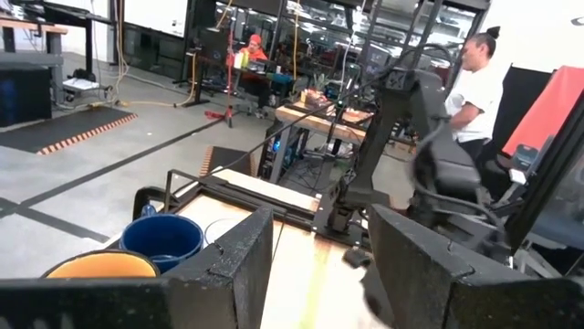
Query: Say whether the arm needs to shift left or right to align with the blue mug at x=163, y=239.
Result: Easy: left.
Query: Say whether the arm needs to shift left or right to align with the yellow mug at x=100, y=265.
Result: Easy: left.
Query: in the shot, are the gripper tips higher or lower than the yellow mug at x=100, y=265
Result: The gripper tips are higher in the shot.
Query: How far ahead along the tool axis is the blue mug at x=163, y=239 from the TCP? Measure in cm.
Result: Close to 29.4 cm.
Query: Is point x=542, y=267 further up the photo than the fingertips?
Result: No.
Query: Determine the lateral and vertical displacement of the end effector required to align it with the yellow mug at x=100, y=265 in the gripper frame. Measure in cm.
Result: Move 23.5 cm to the left and 16.7 cm down.
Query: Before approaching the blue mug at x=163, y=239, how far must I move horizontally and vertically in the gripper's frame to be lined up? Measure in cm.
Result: To center the blue mug at x=163, y=239 on the tool axis, the gripper moves 21.5 cm to the left and 20.6 cm down.
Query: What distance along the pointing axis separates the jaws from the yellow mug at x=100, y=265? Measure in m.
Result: The yellow mug at x=100, y=265: 0.182 m.
